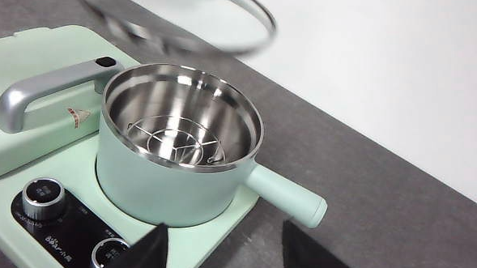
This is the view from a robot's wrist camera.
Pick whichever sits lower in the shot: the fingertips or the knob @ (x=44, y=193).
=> The fingertips
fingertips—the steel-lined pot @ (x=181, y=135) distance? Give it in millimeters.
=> About 286 millimeters
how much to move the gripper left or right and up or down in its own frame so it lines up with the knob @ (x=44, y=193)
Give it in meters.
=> Left: 0.154 meters, then down: 0.078 meters
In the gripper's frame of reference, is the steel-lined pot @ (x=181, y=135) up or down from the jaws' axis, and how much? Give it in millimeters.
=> Down: 62 millimeters
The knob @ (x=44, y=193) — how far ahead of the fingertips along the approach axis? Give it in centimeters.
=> About 17.3 centimeters
